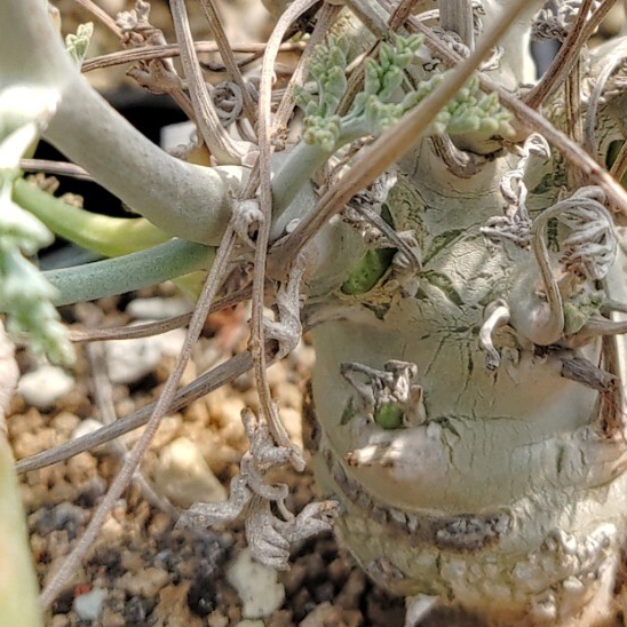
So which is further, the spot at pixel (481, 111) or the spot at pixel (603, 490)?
the spot at pixel (603, 490)

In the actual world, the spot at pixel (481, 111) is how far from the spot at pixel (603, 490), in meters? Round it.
0.06 m

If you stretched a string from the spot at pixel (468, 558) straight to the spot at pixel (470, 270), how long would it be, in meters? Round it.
0.03 m

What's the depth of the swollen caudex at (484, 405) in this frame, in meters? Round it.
0.16 m

